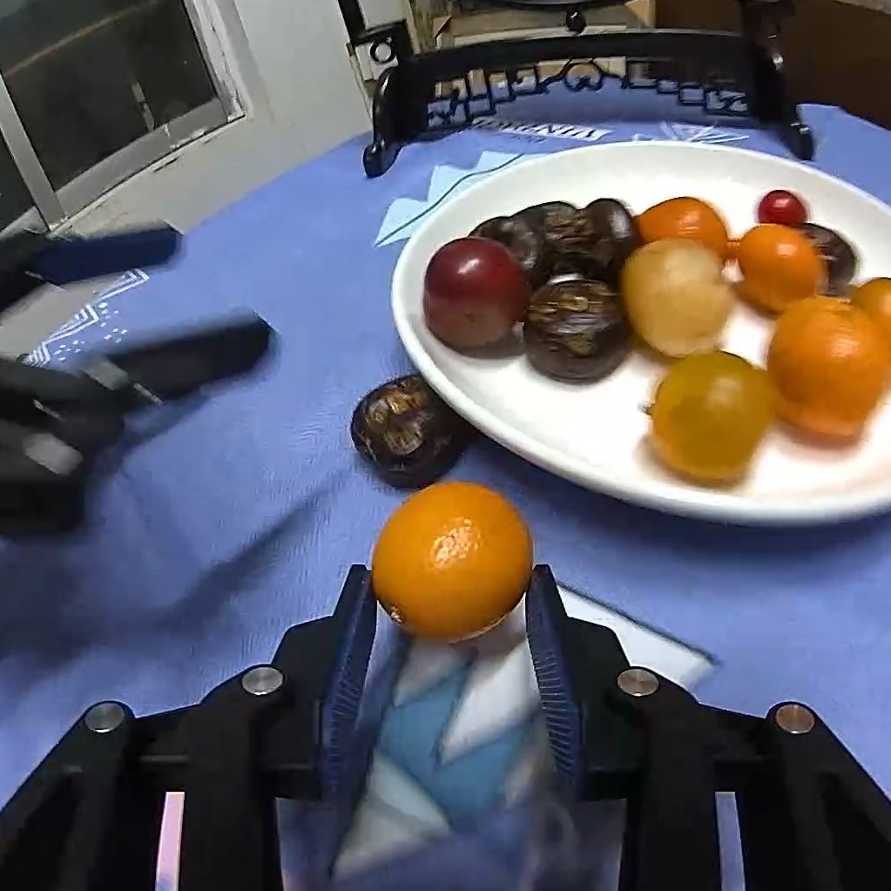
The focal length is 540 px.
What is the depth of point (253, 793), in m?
0.053
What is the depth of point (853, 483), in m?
0.125
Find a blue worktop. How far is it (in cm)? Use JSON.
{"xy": [840, 636], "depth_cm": 11.2}
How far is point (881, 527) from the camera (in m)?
0.128
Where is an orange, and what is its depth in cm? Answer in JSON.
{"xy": [452, 559], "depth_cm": 10.7}
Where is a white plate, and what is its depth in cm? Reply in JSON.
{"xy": [884, 496], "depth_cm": 10.1}
